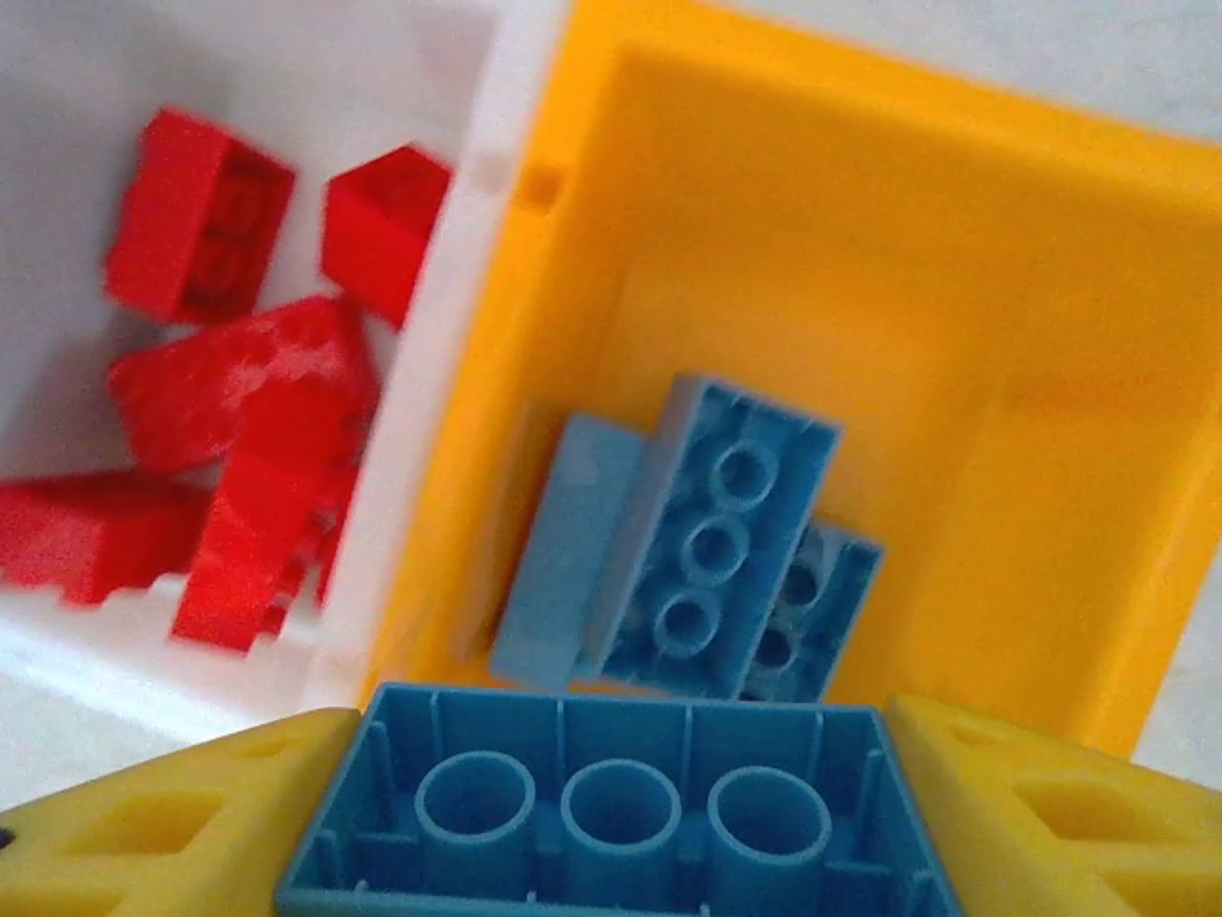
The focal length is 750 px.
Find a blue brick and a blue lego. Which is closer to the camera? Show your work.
Blue brick: pixel (732, 463), depth ≈ 15.4 cm
Blue lego: pixel (478, 803), depth ≈ 8.5 cm
Compare the depths: 8.5 < 15.4
Answer: blue lego
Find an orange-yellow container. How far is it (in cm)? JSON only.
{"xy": [957, 268], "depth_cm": 16.3}
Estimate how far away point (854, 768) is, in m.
0.086
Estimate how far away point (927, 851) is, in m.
0.071
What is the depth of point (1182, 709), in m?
0.186
